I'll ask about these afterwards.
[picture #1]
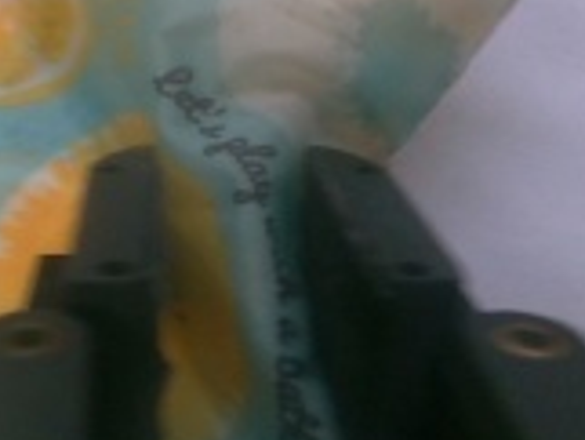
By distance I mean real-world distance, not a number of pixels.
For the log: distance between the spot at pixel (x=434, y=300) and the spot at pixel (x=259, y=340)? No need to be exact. about 2 cm
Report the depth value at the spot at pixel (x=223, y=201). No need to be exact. about 9 cm
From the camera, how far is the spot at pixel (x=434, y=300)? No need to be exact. about 7 cm
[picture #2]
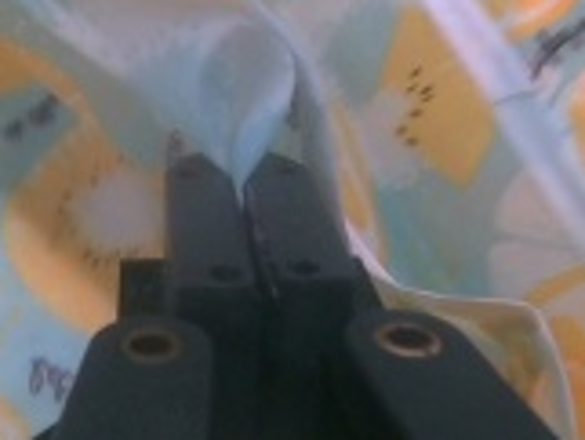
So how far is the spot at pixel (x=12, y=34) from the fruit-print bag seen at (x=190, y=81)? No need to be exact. about 4 cm
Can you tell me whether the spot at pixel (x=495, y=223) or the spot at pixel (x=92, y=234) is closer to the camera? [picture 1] the spot at pixel (x=92, y=234)
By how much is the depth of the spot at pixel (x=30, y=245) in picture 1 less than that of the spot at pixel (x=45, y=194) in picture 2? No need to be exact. 5 cm
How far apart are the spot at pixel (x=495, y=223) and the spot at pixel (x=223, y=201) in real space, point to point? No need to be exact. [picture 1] about 4 cm
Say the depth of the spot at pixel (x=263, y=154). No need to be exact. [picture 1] about 9 cm
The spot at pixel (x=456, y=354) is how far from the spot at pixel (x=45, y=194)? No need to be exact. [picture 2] about 9 cm
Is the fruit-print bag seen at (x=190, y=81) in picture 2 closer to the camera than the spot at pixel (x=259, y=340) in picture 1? no
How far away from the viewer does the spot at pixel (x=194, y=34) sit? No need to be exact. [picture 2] about 14 cm
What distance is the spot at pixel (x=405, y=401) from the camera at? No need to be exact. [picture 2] about 7 cm
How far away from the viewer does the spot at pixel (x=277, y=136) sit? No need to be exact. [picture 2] about 14 cm
